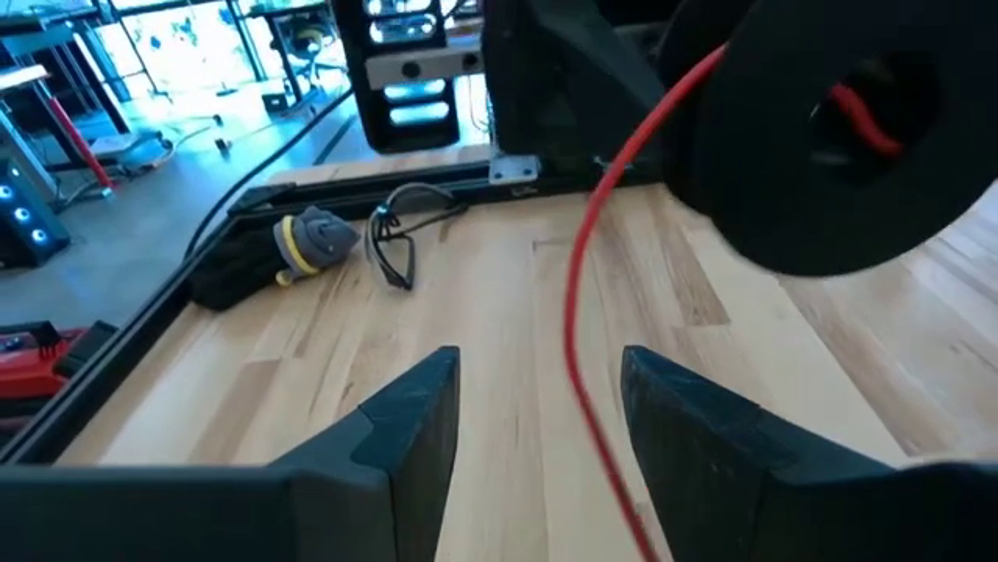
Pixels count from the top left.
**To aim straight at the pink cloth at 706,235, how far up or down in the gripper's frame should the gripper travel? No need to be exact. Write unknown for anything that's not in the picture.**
unknown

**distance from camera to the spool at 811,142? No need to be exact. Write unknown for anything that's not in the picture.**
About 10 cm from the camera.

